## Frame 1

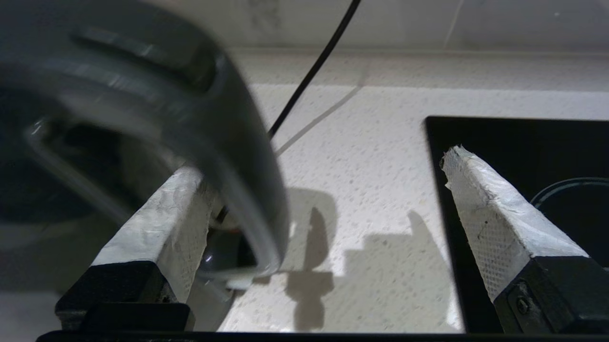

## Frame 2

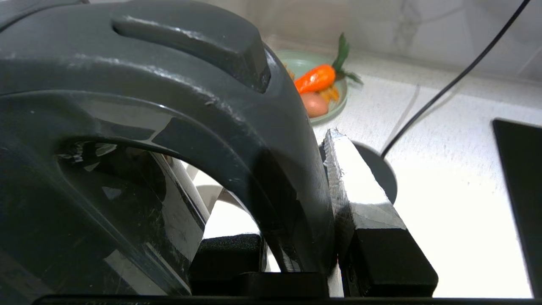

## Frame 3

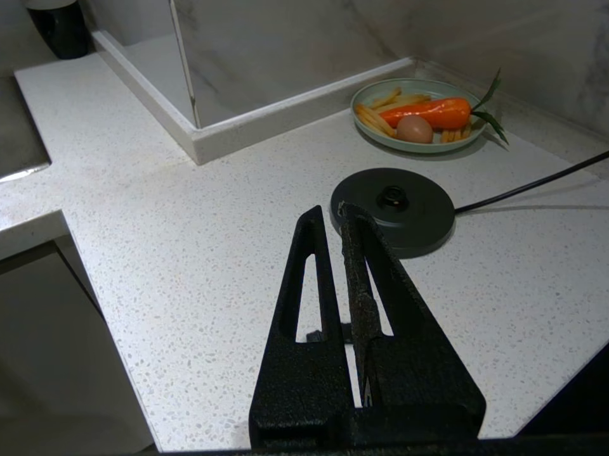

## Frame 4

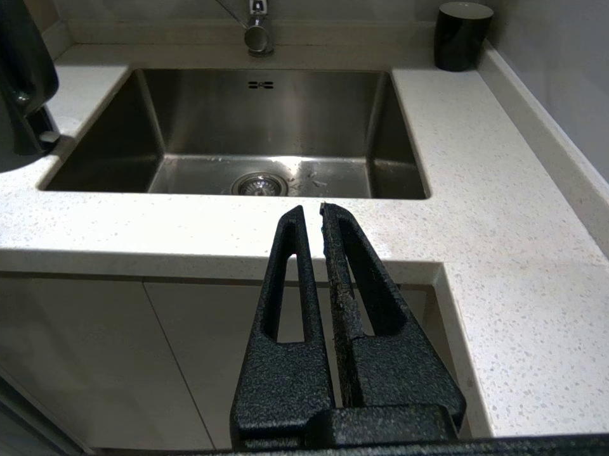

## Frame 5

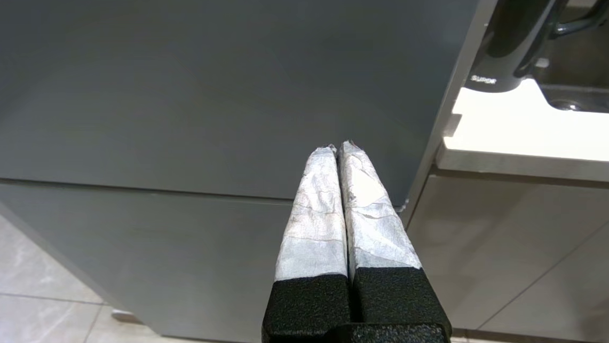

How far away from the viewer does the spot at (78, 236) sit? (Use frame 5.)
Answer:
59.0 cm.
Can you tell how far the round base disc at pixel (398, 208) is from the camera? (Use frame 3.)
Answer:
45.7 cm.
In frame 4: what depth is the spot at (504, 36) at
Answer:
69.8 cm.
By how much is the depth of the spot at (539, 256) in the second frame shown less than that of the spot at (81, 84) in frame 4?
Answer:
35.7 cm.
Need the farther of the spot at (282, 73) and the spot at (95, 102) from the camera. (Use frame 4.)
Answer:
The spot at (282, 73).
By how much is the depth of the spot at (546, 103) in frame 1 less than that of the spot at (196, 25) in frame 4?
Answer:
44.8 cm.
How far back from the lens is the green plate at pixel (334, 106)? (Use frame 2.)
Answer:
49.8 cm.
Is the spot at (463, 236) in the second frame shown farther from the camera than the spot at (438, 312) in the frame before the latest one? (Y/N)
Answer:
N.
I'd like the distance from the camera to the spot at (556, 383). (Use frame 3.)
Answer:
33.4 cm.
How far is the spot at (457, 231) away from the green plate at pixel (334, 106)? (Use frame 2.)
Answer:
27.0 cm.
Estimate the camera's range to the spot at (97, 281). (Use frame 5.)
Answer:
74.9 cm.
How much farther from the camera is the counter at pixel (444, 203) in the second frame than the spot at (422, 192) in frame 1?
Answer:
8.7 cm.
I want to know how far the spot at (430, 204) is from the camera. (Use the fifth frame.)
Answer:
57.3 cm.
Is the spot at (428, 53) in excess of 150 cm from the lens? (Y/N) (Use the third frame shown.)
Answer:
N.
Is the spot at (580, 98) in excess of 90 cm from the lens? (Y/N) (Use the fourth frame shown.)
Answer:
N.
